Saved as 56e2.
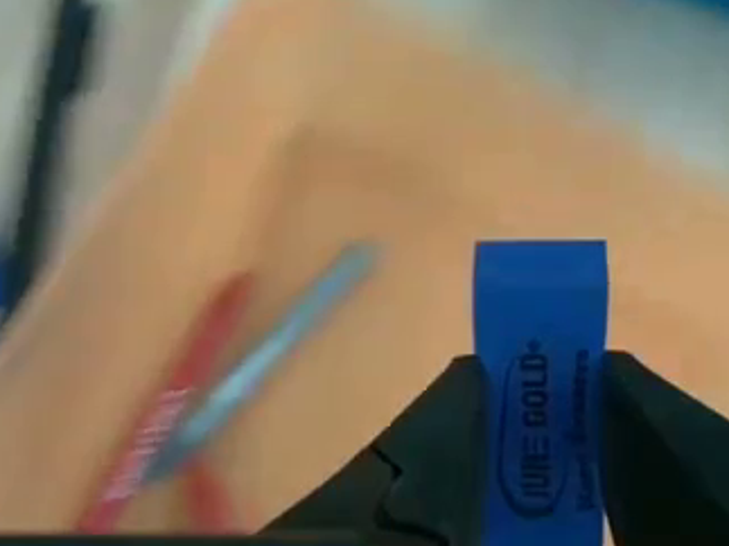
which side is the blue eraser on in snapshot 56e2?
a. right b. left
a.
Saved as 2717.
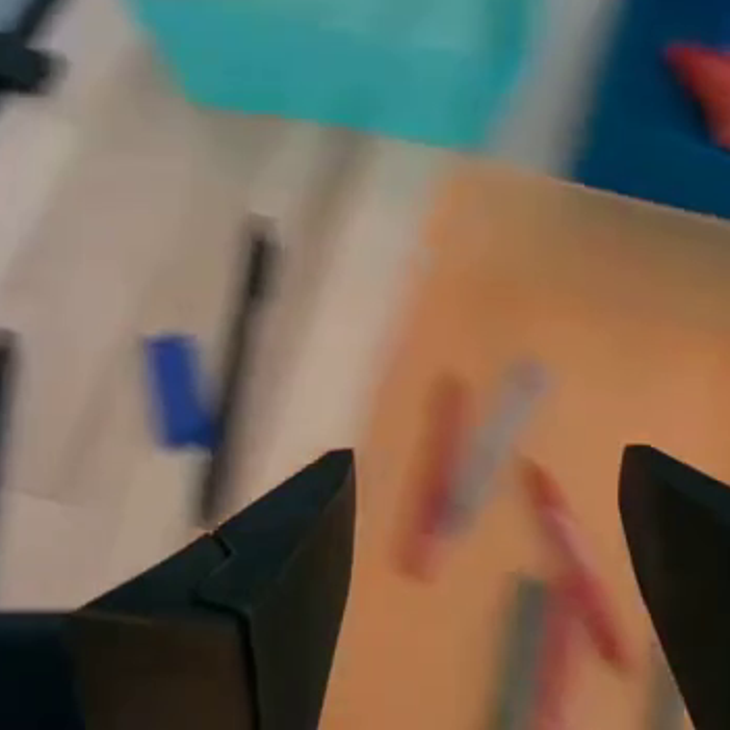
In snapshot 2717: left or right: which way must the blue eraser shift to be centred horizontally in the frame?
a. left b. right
b.
